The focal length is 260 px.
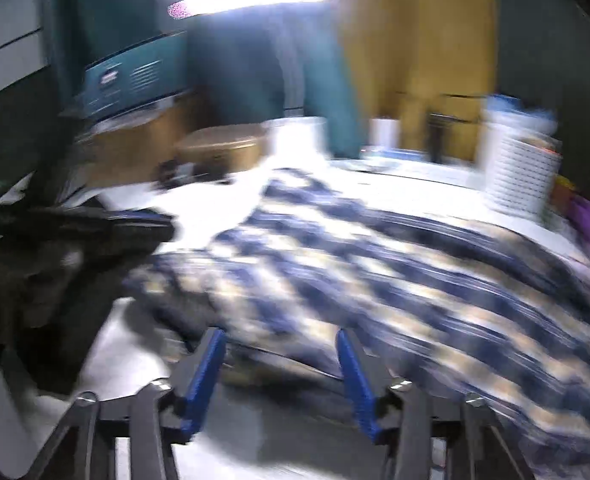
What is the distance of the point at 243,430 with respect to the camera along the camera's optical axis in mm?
137

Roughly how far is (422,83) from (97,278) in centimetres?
47.0

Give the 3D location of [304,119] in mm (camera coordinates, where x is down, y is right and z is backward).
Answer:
(-208, 18, -416)

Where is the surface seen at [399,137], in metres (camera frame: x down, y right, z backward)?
(-0.181, 0.182, -0.405)

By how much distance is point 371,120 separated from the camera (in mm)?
394

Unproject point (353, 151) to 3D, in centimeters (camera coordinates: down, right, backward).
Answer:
(-15.6, 10.3, -43.3)

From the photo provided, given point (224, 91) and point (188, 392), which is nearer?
point (188, 392)

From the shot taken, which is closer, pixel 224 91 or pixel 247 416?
pixel 247 416

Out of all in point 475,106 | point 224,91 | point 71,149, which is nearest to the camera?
point 71,149

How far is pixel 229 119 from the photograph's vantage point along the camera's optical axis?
48.0 centimetres

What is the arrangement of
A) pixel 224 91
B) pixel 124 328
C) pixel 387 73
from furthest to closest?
pixel 224 91 → pixel 387 73 → pixel 124 328

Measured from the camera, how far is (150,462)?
1.41 inches

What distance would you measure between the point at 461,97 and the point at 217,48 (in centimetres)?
40.3

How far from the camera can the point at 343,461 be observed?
11.5 cm

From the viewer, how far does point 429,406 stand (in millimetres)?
60

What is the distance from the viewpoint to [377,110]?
0.39m

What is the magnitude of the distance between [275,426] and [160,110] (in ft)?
1.61

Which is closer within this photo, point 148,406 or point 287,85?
point 148,406

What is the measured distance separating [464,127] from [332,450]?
45.3 centimetres

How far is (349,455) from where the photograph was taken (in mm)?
118

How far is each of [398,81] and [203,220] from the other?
1.243ft

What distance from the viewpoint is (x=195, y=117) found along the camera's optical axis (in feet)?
1.55

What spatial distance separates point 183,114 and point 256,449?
0.52 metres
